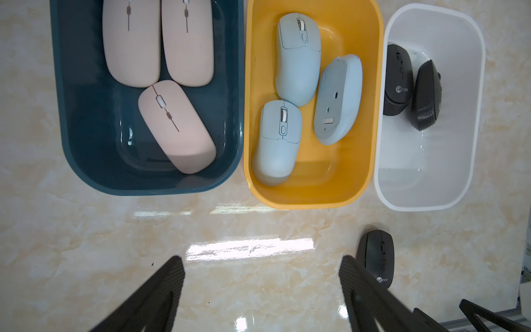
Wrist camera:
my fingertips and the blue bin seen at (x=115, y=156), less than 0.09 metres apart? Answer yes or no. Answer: no
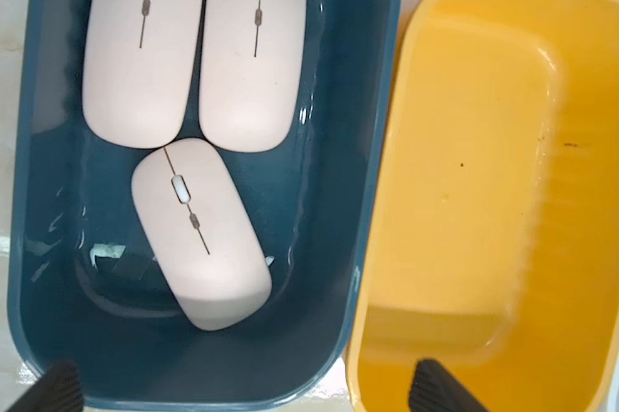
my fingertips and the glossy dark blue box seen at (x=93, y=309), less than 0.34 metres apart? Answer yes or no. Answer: yes
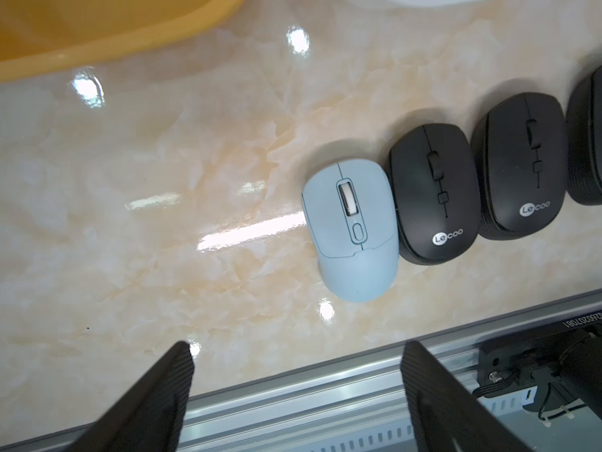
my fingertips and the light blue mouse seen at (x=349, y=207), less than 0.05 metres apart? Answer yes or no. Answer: no
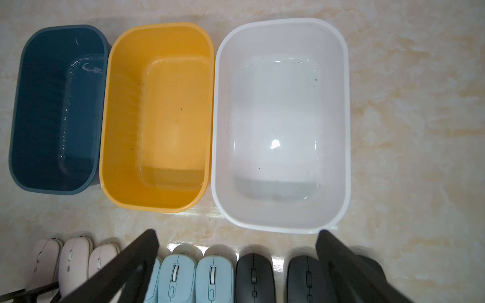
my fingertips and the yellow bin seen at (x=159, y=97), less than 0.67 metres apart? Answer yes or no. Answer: yes
